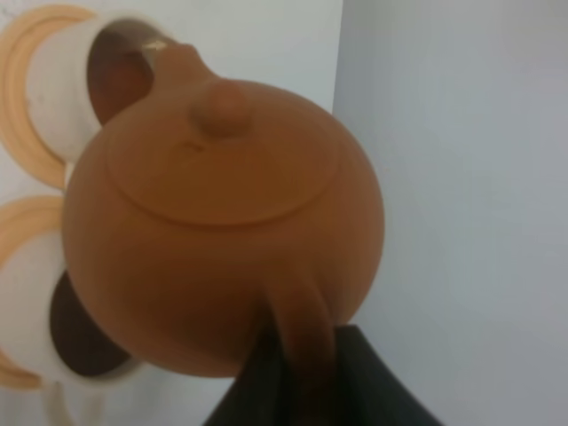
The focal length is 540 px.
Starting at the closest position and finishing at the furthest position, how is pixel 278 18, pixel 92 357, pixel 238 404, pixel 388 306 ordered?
1. pixel 238 404
2. pixel 92 357
3. pixel 278 18
4. pixel 388 306

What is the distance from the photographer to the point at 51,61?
18.8cm

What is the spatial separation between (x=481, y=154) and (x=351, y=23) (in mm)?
149

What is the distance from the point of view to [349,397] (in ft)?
0.302

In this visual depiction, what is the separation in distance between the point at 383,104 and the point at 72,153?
0.850 ft

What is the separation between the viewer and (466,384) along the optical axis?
0.356 m

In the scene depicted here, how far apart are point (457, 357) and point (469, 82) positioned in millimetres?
186

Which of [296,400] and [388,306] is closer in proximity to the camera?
[296,400]

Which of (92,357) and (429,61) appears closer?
(92,357)

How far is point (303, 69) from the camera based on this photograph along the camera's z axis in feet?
1.189

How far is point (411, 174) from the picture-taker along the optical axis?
383mm

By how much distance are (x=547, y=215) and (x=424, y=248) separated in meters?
0.079

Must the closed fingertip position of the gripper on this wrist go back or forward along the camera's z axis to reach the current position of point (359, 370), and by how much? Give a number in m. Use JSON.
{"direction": "back", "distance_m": 0.026}

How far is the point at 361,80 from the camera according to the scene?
414mm

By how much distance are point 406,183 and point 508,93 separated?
3.47 inches

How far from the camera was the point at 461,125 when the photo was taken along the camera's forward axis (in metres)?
0.372

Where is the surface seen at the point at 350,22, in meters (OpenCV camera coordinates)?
(0.050, -0.150, 0.426)

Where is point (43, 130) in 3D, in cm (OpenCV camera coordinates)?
(-8.8, -3.0, 19.8)

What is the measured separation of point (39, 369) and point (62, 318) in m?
0.019

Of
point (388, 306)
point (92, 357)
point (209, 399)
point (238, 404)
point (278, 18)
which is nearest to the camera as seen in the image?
point (238, 404)

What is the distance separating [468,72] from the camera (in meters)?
0.375

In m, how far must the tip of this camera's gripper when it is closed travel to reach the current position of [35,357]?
0.099

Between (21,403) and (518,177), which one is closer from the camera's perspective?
(21,403)

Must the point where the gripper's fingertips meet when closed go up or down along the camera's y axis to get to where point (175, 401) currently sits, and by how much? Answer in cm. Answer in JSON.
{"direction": "down", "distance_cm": 6.4}

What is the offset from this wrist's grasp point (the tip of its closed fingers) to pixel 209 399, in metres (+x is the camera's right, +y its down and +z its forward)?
(-0.044, 0.070, 0.172)

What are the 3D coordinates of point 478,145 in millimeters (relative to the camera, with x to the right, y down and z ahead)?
(129, -46, 364)

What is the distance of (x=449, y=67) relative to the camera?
38.2 cm
